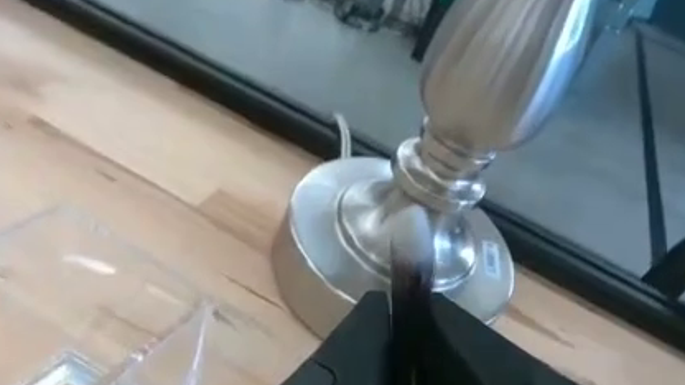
true distance the thin brush handle at pixel (404, 301) to the spot at pixel (537, 153)	247.2cm
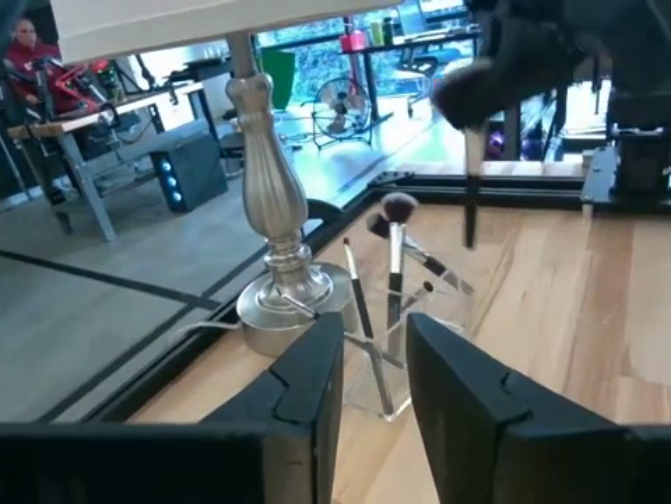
true distance the spot at pixel (249, 189) to the spot at pixel (91, 343)	211.1cm
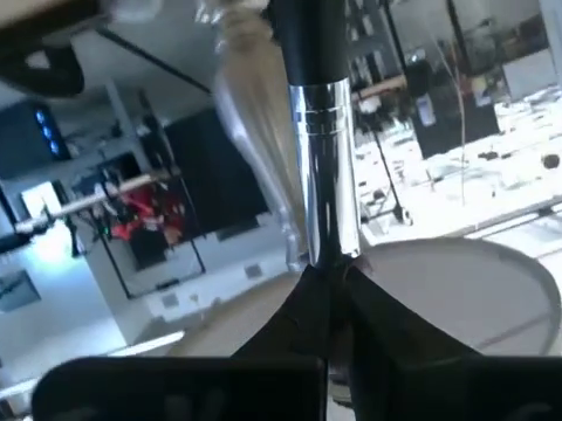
true distance the spot at pixel (90, 285) to the silver ferrule at pixel (323, 222)	432.5cm
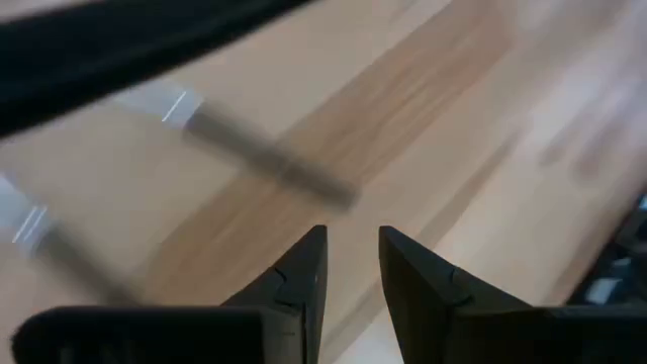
true distance the blurred brush at pixel (270, 161) to the spot at pixel (597, 41)	28.8cm
